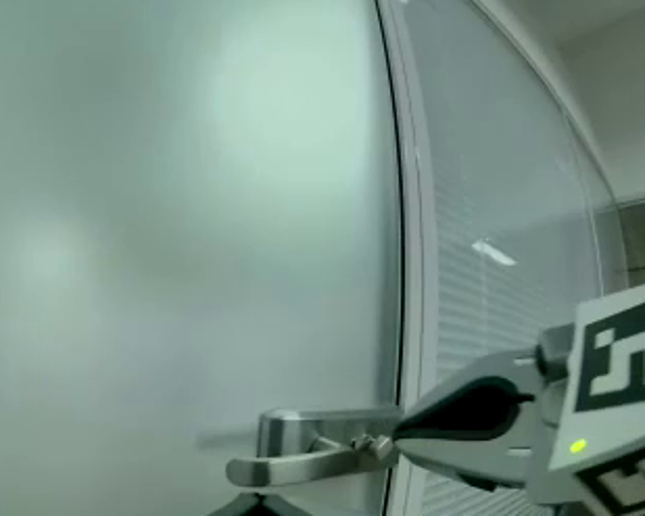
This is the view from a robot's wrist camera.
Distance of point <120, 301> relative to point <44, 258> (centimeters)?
7.2 centimeters
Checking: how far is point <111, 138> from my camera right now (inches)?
10.0 inches
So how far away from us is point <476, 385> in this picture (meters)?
0.207 meters
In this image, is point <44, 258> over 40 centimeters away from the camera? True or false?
false
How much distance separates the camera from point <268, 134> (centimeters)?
35.4 centimeters
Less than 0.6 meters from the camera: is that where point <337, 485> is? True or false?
true
